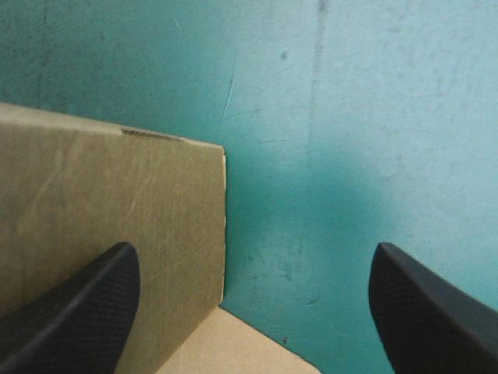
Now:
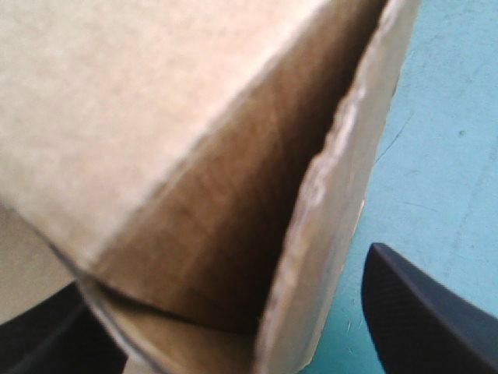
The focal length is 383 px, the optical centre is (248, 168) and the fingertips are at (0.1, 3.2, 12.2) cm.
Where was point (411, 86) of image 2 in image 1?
[225, 22]
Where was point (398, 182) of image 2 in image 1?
[248, 127]
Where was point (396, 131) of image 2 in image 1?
[228, 76]
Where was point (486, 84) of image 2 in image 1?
out of view
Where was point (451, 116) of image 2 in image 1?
[270, 40]
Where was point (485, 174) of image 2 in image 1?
[315, 90]
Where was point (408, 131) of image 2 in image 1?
[239, 72]
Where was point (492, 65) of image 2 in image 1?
out of view
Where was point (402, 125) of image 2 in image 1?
[231, 68]
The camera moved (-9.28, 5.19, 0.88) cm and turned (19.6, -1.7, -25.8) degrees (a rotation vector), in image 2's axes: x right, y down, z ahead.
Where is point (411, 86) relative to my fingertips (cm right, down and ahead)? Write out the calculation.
Match in image 1: (225, 22)
Lens distortion: small
Without the rotation = (225, 22) rotated by (-19.6, 1.7, 25.8) degrees = (271, 162)
Shift in x = 271 − 411 = -140 px
Pixels from centre = 271 − 248 = 23 px
Depth = (focal length × move right − pixels from centre × move ahead) ÷ shift = (383 × (-9.28) − 23 × 0.88) ÷ (-140) = (-3554.24 − 20.24) ÷ (-140) = -3574.48 ÷ (-140) = 25.5 cm
Right of the camera ≈ 10.7 cm
Down from the camera ≈ -5.4 cm
Offset = (right, down, depth) − fingertips = (10.7, -5.4, 25.5) − (0.1, 3.2, 12.2) = (10.6, -8.6, 13.3) cm
Is that point where the fingertips would close? no
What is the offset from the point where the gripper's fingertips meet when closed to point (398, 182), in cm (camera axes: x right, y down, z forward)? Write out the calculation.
Match in image 1: (248, 127)
Lens distortion: small
Without the rotation = (248, 127) rotated by (-19.6, 1.7, 25.8) degrees = (248, 262)
Shift in x = 248 − 398 = -150 px
Pixels from centre = 248 − 248 = 0 px
Depth = (focal length × move right − pixels from centre × move ahead) ÷ shift = (383 × (-9.28) − 0 × 0.88) ÷ (-150) = (-3554.24 − 0) ÷ (-150) = -3554.24 ÷ (-150) = 23.7 cm
Right of the camera = (x − centre x) × depth ÷ focal length = (398 − 248) × 23.7 ÷ 383 = 9.3 cm
Down from the camera = (y − centre y) × depth ÷ focal length = (182 − 168) × 23.7 ÷ 383 = 0.9 cm
Offset = (right, down, depth) − fingertips = (9.3, 0.9, 23.7) − (0.1, 3.2, 12.2) = (9.2, -2.3, 11.5) cm
Is that point where the fingertips would close? no
